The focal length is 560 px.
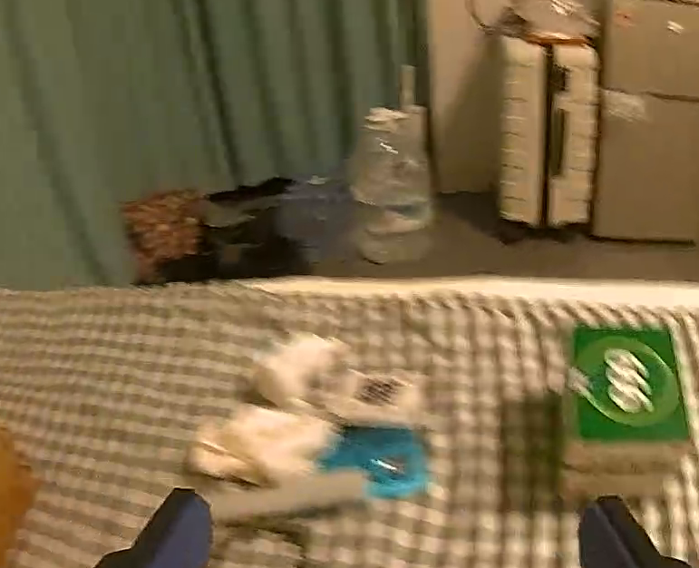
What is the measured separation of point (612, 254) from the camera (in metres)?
1.624

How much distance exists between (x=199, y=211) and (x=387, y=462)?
168.9 centimetres

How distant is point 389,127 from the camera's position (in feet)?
4.994

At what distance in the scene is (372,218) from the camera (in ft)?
5.299

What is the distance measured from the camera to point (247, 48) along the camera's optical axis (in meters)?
1.990

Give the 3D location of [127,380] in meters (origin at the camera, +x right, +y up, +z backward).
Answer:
(-0.198, -0.081, -0.464)

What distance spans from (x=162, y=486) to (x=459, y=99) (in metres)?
1.803

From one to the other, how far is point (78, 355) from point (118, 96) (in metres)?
1.453

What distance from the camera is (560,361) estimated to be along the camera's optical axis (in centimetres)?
40.9

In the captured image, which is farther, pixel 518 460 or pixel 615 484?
pixel 518 460

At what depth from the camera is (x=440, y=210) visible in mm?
1947

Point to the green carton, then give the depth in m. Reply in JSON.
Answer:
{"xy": [626, 397], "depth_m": 0.290}

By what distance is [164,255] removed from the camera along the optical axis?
68.75 inches

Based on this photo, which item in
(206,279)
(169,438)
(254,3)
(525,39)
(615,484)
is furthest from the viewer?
(254,3)

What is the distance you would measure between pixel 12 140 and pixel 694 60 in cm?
182.6

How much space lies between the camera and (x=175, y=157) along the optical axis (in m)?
2.012

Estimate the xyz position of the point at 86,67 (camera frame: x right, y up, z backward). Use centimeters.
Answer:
(-81.2, 67.8, -149.8)

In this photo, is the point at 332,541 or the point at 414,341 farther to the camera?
the point at 414,341
